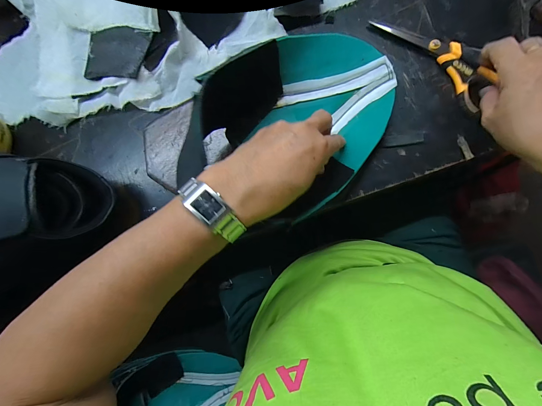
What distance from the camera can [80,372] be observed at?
0.171 metres

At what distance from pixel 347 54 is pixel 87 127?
358 mm

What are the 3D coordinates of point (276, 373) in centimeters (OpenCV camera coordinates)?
(0.5, 13.3, 19.7)

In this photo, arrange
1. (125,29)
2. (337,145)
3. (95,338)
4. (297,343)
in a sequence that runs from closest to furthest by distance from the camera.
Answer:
(95,338), (297,343), (337,145), (125,29)

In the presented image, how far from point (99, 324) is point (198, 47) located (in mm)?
347

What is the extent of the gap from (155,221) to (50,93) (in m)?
0.325

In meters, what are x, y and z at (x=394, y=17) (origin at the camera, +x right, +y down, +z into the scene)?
(0.159, -0.237, 0.325)

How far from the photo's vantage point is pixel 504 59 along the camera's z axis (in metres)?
0.240

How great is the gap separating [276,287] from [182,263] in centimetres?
21.1

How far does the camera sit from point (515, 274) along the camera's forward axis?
0.420 meters

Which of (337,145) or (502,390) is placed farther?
(337,145)

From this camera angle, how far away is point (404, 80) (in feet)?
1.039

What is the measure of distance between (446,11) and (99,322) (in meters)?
0.487

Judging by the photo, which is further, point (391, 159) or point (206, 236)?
point (391, 159)

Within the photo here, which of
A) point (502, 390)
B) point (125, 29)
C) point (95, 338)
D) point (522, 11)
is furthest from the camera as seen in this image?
point (125, 29)

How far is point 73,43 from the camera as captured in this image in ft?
1.214

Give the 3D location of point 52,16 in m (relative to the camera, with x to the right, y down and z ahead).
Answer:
(-0.310, -0.265, 0.368)

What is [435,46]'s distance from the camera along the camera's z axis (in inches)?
12.03

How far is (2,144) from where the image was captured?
350 mm

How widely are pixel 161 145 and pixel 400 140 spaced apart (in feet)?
0.978

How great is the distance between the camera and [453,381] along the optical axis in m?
0.145

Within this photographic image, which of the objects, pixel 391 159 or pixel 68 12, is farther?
pixel 68 12

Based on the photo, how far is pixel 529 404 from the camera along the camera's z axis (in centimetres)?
12.9
